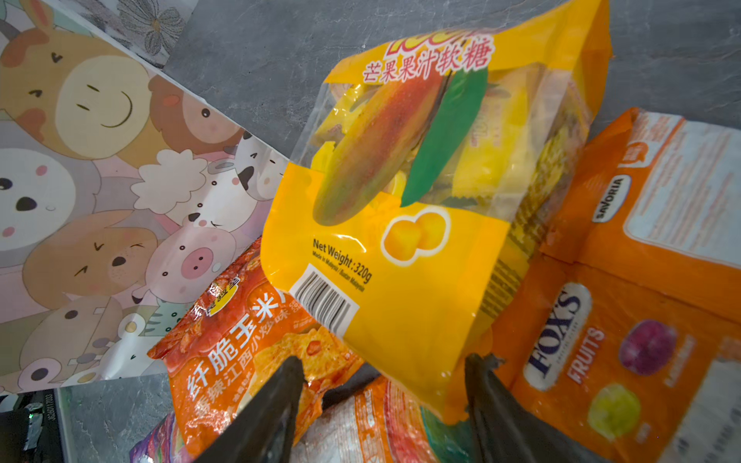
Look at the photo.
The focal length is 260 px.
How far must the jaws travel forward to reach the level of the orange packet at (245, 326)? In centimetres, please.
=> 5.3 cm
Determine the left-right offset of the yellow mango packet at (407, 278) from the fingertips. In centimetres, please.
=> 1.1 cm to the right
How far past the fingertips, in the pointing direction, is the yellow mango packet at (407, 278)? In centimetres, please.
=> 1.5 cm
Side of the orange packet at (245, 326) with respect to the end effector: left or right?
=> Left
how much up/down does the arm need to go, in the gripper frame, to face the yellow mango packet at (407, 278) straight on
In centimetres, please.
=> 2.7 cm up
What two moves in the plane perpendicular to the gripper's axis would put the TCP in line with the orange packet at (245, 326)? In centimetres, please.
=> 8.0 cm to the left and 3.6 cm down
